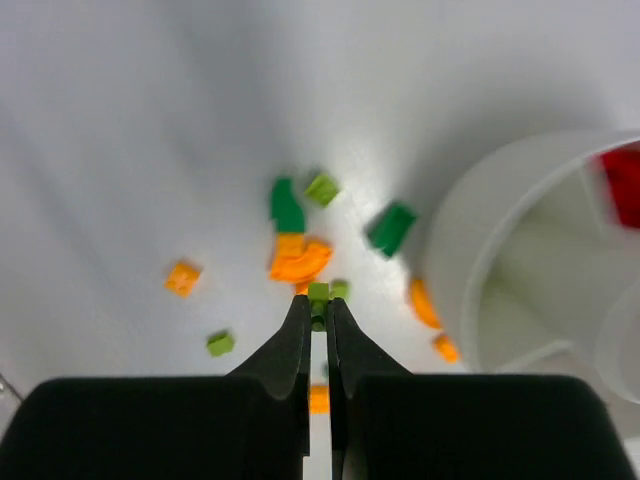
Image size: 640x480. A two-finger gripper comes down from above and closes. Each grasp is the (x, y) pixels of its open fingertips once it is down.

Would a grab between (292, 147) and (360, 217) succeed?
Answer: Yes

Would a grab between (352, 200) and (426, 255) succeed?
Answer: Yes

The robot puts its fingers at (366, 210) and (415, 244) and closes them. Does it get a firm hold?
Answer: Yes

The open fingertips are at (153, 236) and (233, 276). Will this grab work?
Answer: No

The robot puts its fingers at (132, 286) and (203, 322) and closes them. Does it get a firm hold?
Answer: No

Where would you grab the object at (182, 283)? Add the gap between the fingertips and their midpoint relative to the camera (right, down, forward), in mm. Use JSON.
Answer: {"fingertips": [[160, 268], [204, 290]], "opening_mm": 30, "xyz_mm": [-92, 22, 250]}

